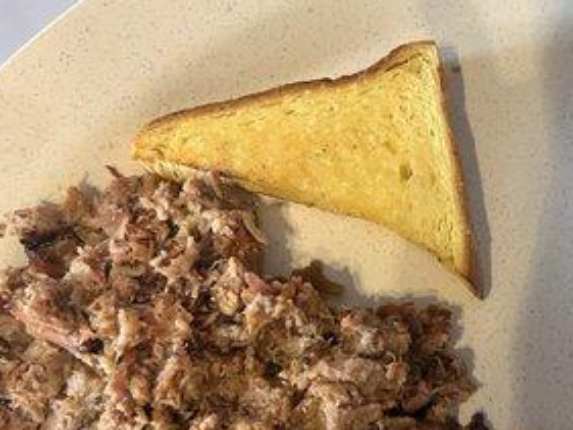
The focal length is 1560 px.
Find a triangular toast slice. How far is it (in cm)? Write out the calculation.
Pixel: (337, 149)
Edges: (153, 121), (459, 170)
Span in the image = √((459 − 153)² + (170 − 121)²) = 310 px
Actual span ≈ 10.4 cm
Distance from the camera = focal length × actual span / span in the image = 1560 × 10.4 / 310 = 52.3 cm
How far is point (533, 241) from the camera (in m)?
0.53
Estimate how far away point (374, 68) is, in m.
0.53
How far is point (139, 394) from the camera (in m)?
0.48
